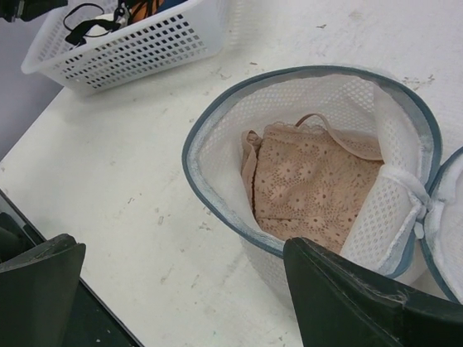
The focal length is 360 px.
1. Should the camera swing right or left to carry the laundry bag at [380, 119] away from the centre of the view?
left
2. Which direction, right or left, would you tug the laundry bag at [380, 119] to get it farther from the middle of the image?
right
